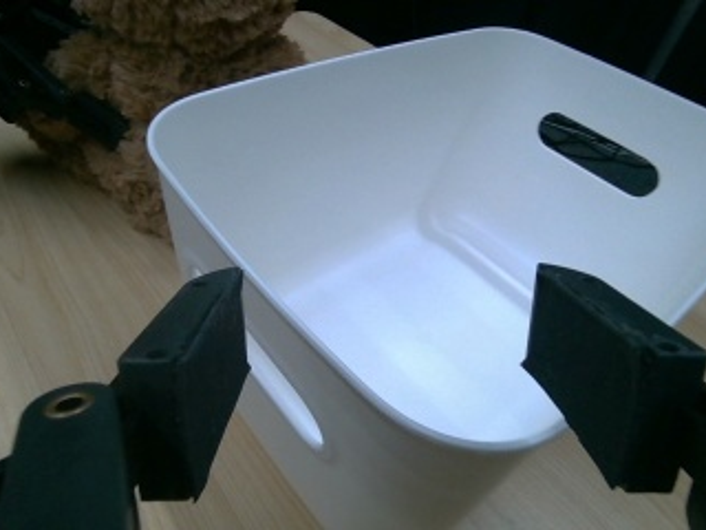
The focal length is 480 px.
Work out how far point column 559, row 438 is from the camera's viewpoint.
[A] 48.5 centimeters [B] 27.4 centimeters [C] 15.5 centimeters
B
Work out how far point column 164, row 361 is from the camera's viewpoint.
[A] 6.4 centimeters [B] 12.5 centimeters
A
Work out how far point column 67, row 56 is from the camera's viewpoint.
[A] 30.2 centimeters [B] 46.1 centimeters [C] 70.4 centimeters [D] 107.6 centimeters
A
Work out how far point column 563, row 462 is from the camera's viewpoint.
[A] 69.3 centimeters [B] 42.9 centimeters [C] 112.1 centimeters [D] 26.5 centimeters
D
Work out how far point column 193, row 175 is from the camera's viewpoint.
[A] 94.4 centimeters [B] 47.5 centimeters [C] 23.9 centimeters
C
